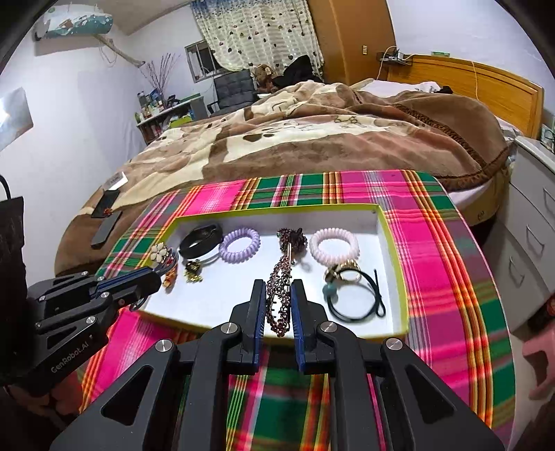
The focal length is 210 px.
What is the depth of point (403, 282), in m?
0.146
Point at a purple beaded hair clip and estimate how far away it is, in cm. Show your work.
Pixel: (230, 257)
Edges: (220, 255), (259, 235)
Span in the image = √((259 − 220)² + (255 − 235)²) = 44 px
True span ≈ 5.3 cm
Depth = focal length × true span / span in the image = 210 × 5.3 / 44 = 25.3 cm
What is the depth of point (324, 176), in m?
0.351
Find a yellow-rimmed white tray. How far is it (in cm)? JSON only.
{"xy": [201, 306], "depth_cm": 20.8}
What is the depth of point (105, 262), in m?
0.305
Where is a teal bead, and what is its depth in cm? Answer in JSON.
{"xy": [328, 290], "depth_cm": 18.4}
